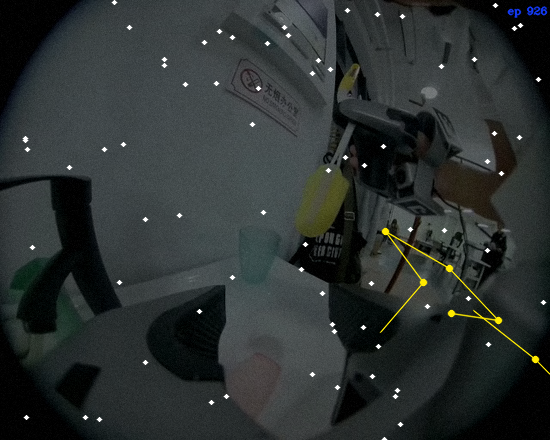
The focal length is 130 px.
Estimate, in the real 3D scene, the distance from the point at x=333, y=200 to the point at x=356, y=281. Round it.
About 49 centimetres
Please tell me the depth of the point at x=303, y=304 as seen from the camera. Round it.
About 20 centimetres
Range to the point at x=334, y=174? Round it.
About 12 centimetres
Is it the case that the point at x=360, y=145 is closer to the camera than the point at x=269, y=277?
Yep
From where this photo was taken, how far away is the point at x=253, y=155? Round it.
About 28 centimetres
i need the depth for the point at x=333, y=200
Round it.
About 13 centimetres
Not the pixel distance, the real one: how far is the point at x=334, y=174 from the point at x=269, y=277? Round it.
About 23 centimetres
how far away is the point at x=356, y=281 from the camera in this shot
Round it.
About 44 centimetres
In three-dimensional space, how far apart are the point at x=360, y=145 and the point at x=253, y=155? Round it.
About 22 centimetres
